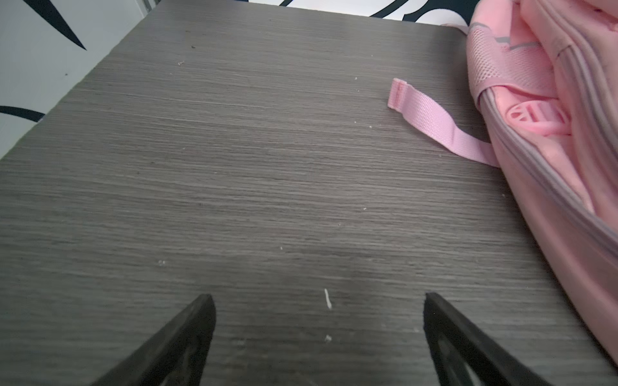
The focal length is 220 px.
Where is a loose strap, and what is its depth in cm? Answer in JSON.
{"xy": [425, 116], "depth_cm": 19.6}
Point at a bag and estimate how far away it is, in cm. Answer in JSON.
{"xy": [548, 133], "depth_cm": 15.9}
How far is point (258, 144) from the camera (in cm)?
18.3
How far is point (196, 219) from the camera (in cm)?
14.2
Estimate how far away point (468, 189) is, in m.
0.173
